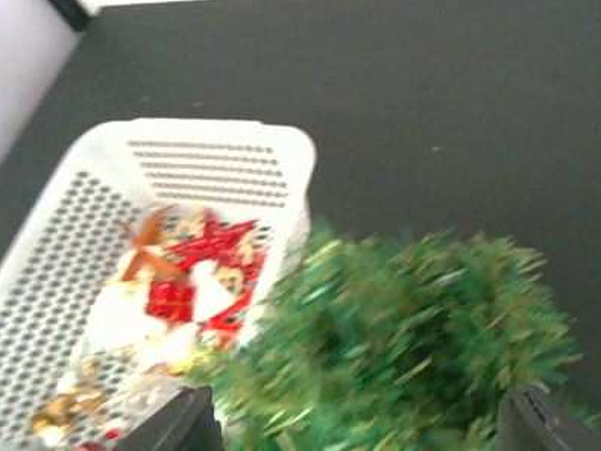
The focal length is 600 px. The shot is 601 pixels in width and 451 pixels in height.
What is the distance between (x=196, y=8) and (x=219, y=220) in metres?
0.38

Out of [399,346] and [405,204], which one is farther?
[405,204]

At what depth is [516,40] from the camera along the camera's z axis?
1.962 ft

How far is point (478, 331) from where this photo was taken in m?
0.23

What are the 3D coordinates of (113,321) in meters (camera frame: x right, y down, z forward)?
(-0.175, 0.089, 0.573)

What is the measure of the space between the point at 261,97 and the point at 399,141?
0.19 meters

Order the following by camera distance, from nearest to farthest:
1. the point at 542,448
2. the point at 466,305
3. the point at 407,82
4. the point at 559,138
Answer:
the point at 542,448
the point at 466,305
the point at 559,138
the point at 407,82

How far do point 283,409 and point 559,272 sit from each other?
0.31 metres

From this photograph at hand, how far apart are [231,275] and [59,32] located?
60.3cm

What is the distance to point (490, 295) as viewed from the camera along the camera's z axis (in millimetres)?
244

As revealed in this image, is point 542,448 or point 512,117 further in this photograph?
point 512,117

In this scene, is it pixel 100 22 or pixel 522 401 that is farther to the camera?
pixel 100 22

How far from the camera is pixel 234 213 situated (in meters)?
0.61

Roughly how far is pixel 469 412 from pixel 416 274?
0.192ft

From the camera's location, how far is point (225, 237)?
1.937 feet

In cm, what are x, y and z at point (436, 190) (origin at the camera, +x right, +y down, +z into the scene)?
(12.6, -3.3, 54.5)

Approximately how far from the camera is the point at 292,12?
0.75 m

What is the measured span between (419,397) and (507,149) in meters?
0.38

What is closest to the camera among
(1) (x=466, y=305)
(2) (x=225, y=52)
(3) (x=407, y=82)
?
(1) (x=466, y=305)

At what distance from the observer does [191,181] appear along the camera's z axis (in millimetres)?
603

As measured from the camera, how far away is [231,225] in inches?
23.82

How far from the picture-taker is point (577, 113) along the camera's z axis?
530 millimetres

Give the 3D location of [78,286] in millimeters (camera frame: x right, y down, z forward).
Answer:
(-214, 58, 591)
